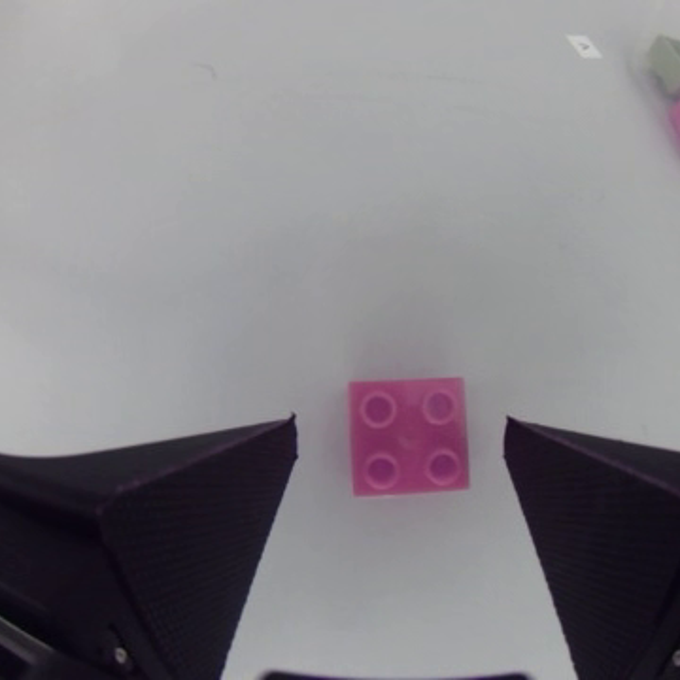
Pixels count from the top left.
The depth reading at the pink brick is 110mm.
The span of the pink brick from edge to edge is 30mm.
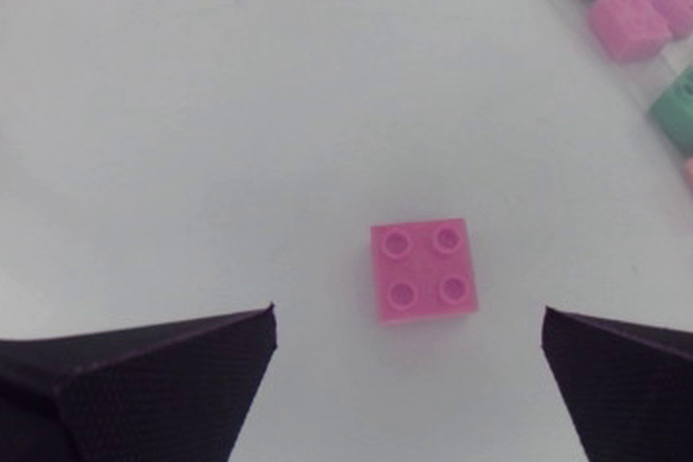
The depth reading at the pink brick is 137mm.
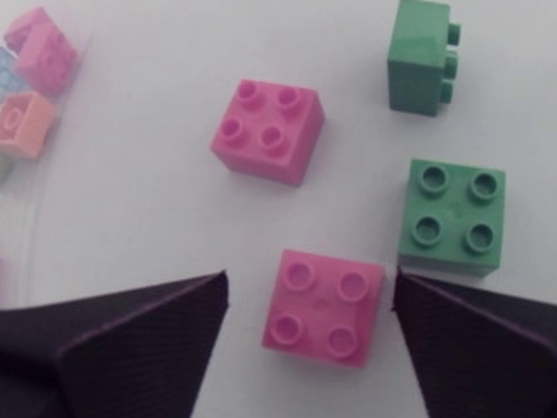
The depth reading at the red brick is 110mm.
